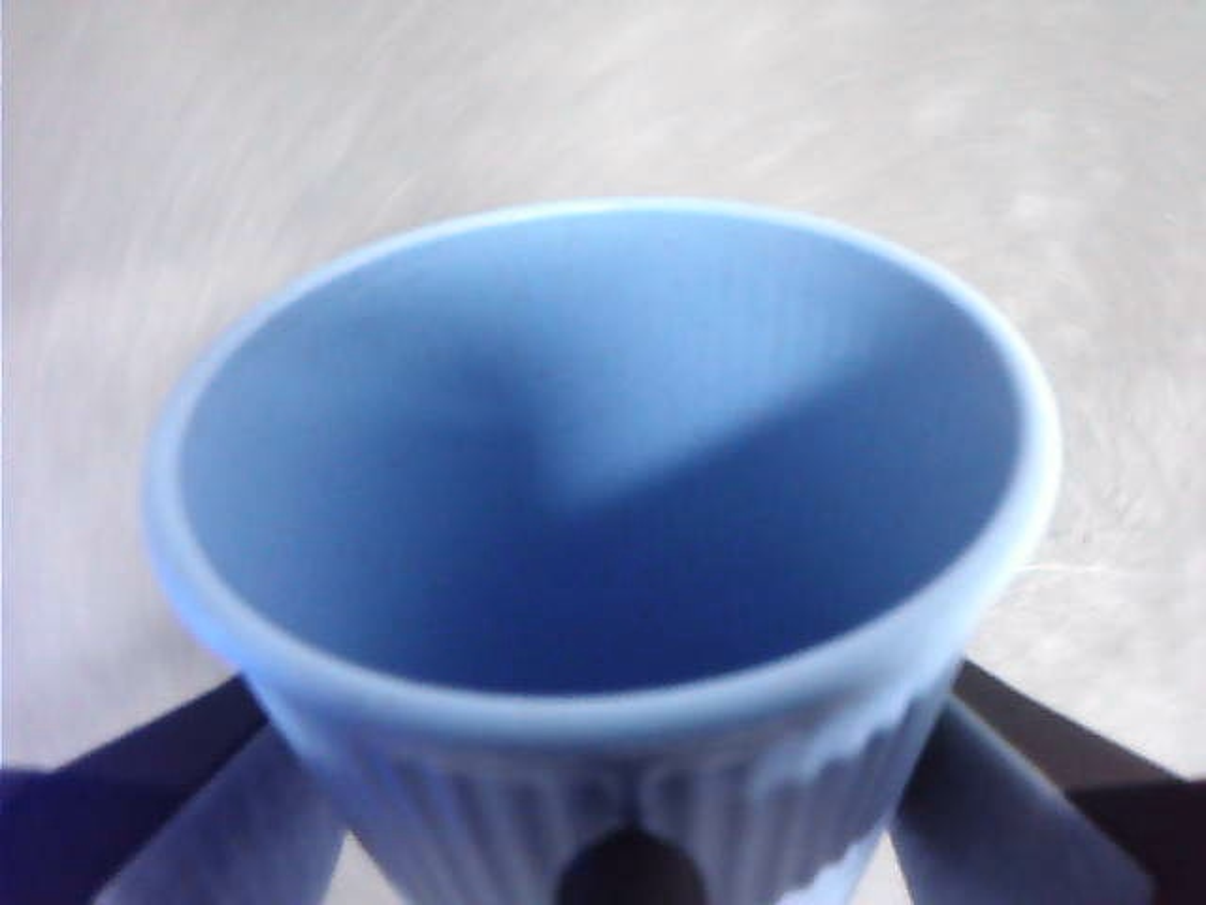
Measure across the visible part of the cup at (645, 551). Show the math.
True span ≈ 6.5 cm
Opposite edges: (151, 551), (1029, 551)
Apparent span = 1029 - 151 = 878 px
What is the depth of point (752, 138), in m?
0.28
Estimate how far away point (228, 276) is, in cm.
18.1
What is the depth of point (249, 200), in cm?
18.2
